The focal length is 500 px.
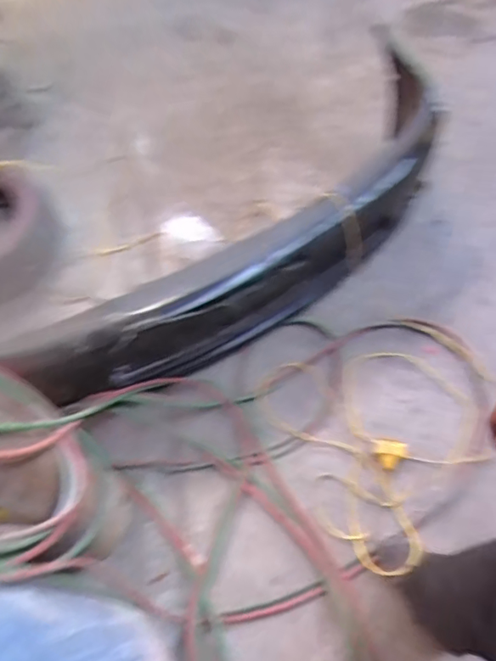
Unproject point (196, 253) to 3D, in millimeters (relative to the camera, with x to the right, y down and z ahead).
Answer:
(-167, -251, 1618)

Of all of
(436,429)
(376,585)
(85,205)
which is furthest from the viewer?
(85,205)

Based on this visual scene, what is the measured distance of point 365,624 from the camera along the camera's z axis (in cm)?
112.6

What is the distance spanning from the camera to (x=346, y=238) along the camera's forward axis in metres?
1.343

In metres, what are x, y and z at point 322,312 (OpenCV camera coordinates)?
(0.219, -0.053, 1.467)

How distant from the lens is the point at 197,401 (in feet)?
4.494

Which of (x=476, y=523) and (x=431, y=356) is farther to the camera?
(x=431, y=356)

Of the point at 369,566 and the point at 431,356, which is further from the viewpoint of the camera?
the point at 431,356

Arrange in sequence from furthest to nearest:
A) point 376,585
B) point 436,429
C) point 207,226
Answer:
point 207,226
point 436,429
point 376,585

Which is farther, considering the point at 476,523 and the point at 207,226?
the point at 207,226

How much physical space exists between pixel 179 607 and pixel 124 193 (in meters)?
1.337

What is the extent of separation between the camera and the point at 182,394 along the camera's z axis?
136.9cm

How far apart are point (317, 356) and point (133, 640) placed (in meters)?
0.793

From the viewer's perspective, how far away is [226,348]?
139.1 centimetres

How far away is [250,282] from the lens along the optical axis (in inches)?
48.99

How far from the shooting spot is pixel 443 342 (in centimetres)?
141.4

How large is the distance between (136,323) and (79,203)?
829mm

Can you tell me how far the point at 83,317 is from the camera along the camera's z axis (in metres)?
1.127

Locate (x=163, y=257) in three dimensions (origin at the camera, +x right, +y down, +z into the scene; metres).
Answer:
(-0.285, -0.246, 1.679)

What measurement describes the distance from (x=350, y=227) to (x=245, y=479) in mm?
716

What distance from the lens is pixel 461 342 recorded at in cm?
140.1

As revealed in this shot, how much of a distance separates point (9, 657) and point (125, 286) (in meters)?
1.250

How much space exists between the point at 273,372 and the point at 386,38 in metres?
1.131
